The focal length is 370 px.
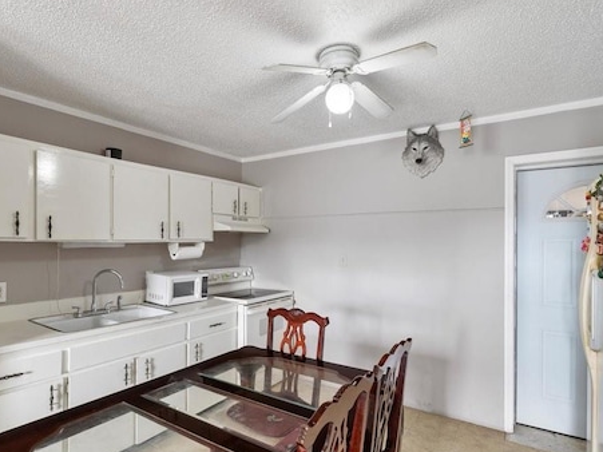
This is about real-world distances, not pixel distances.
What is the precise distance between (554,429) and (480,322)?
35.7 inches

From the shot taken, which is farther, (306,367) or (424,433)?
(424,433)

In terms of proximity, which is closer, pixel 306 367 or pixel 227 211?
pixel 306 367

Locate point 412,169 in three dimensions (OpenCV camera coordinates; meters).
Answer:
(0.94, -0.48, 3.24)

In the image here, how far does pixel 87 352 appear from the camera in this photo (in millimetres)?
2129

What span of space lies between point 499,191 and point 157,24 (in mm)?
2538

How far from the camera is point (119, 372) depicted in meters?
2.29

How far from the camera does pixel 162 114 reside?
2.79 meters

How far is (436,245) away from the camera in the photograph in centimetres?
310

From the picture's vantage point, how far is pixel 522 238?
9.62 ft

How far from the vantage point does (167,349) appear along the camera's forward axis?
261 centimetres

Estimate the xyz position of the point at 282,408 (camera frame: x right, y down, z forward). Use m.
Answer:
(-0.08, 0.77, 1.53)

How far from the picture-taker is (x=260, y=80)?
224 centimetres

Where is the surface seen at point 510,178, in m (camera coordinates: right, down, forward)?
(1.54, -0.35, 2.86)

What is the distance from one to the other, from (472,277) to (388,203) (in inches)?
35.7

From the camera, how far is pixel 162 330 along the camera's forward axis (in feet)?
8.48

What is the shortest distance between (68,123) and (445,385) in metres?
3.53

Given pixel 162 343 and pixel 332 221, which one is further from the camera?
pixel 332 221

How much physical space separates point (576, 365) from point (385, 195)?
1.86m

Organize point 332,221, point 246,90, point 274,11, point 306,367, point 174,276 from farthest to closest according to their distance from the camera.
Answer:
point 332,221, point 174,276, point 246,90, point 306,367, point 274,11

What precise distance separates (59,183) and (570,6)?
2.80m

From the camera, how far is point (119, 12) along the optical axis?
1.57 m

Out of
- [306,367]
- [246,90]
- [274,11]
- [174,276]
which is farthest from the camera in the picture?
[174,276]
